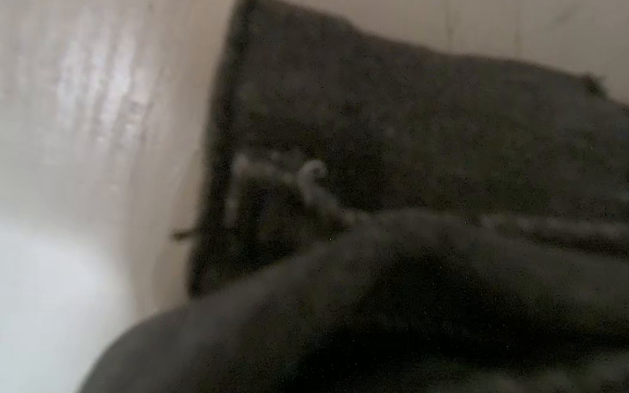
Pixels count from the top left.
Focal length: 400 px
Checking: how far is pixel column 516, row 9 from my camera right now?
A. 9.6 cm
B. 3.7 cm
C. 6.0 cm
C

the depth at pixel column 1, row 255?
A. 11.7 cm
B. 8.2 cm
B

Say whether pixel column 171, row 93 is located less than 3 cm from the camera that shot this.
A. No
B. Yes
A

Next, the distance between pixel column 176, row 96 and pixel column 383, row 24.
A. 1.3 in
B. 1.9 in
A

